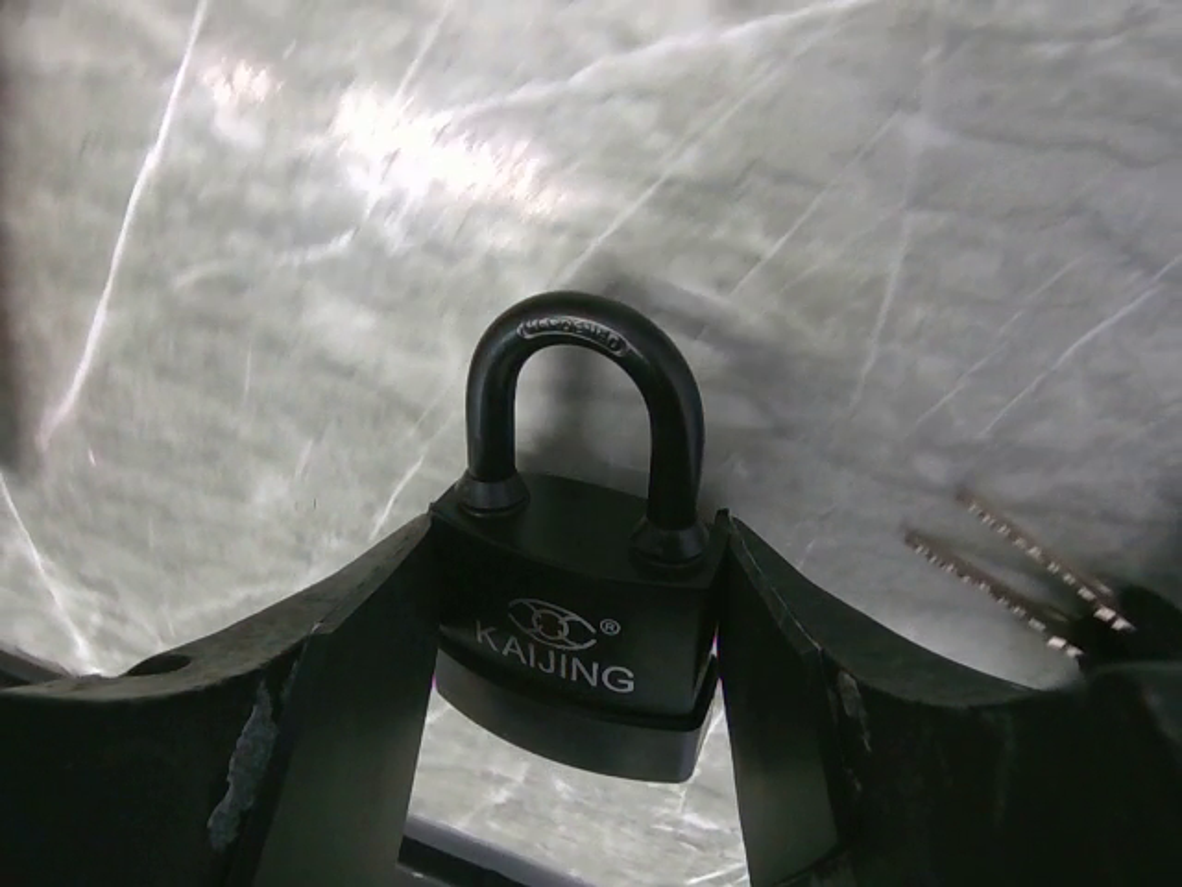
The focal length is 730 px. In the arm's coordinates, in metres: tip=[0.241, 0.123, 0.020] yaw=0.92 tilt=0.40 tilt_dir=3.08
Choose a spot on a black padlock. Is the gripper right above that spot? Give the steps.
Black padlock: at (580, 601)
Where the gripper would land: (578, 529)
Gap right in the image ≈ 0.007 m
Gap up in the image ≈ 0.007 m (measured parallel to the ground, though from here the point appears below the landing spot)
Image right, in the arm's axes = (cos(yaw), sin(yaw)) = (cos(0.92), sin(0.92)) = (0.606, 0.796)
Image up, in the arm's axes = (-sin(yaw), cos(yaw)) = (-0.796, 0.606)
Move = gap right · image right + gap up · image up = 0.007 · (0.606, 0.796) + 0.007 · (-0.796, 0.606) = (-0.001, 0.010) m
Target = tip + move = (0.241, 0.123) + (-0.001, 0.010) = (0.240, 0.133) m
Length of the move = √((-0.001)² + 0.010²) = 0.010 m
Lined up (within 0.02 m)? 0.010 < 0.02, so yes
